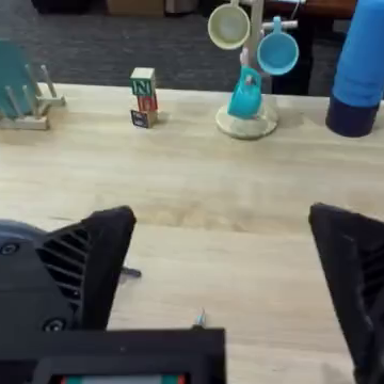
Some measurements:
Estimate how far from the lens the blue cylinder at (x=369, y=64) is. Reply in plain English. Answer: Around 50.5 cm.
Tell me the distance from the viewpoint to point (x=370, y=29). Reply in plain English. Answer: Depth: 47.8 cm.
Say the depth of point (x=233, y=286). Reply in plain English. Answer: Roughly 42.0 cm from the viewpoint.
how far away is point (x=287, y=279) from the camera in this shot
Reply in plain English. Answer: About 42.2 cm from the camera.
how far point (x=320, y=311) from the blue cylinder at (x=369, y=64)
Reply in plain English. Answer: About 33.1 cm.
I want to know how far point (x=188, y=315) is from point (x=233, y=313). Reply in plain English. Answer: Best guess: 4.7 cm.
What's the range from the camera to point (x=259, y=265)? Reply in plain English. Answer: That's 43.5 cm.
